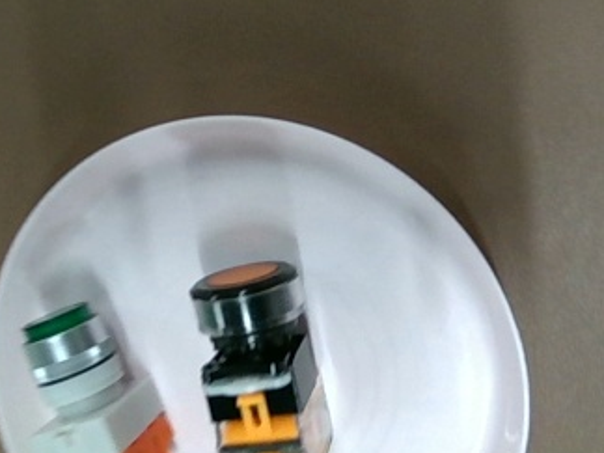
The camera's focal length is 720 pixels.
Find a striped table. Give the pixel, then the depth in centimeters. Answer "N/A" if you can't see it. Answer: N/A
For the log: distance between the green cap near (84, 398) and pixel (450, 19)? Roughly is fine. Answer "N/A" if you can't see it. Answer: 17 cm
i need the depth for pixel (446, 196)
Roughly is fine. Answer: 23 cm
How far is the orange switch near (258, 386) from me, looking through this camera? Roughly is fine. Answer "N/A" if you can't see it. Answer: 21 cm
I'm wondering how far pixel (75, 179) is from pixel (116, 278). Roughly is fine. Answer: 4 cm
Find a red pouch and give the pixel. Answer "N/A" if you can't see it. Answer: N/A
